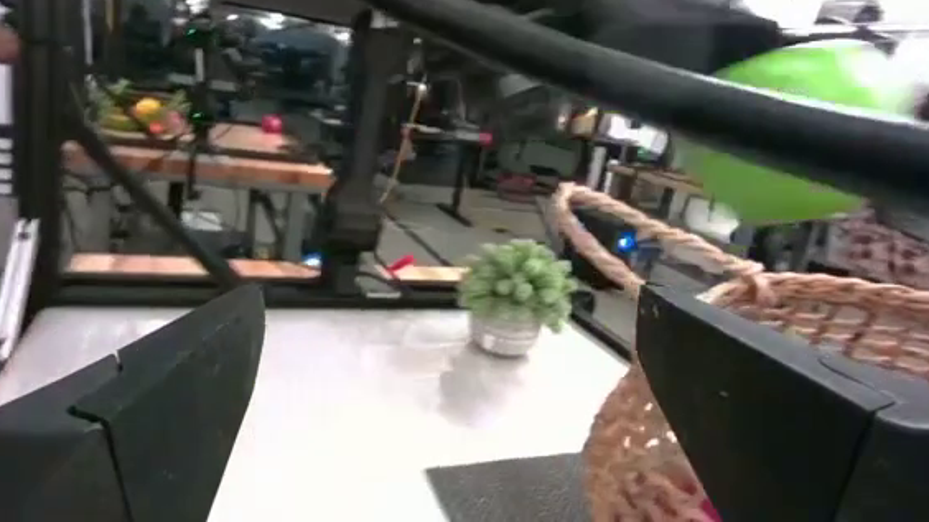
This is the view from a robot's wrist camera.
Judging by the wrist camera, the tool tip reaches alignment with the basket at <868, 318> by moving down.
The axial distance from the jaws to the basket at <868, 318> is 236 millimetres.
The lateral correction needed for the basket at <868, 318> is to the right.
